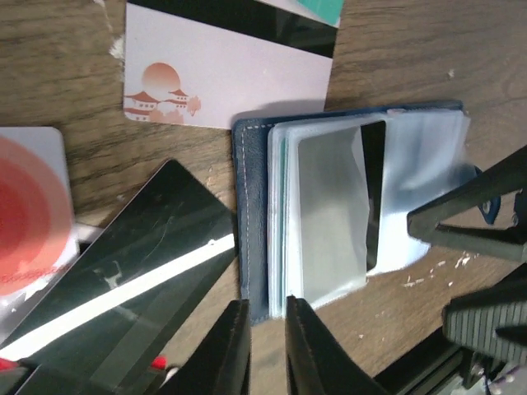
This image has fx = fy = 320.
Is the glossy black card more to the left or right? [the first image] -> left
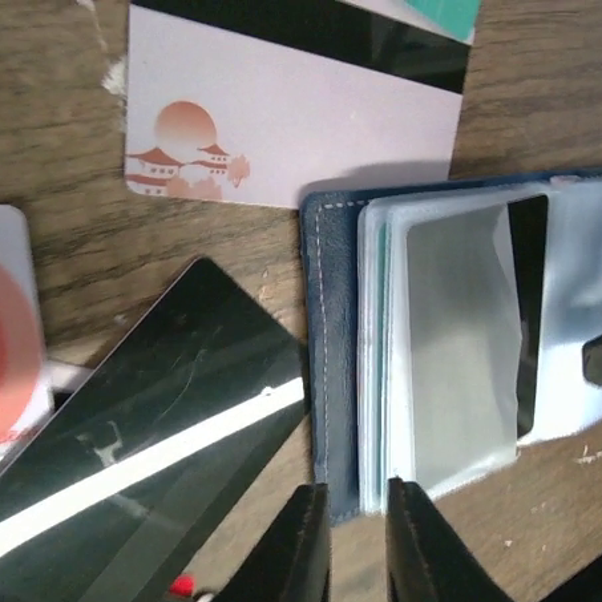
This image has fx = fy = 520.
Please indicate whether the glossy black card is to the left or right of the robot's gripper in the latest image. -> left
